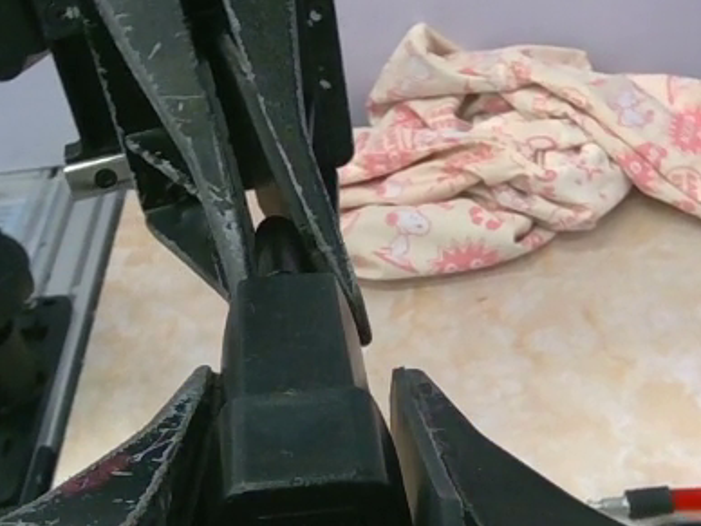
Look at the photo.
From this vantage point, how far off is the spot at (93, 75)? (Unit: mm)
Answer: 195 mm
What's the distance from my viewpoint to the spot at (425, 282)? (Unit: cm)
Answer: 63.8 cm
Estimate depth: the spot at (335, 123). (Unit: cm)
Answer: 21.0 cm
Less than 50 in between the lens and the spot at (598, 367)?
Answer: yes
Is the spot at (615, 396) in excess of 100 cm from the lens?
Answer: no
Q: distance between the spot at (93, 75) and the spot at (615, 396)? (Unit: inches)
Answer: 17.4 in
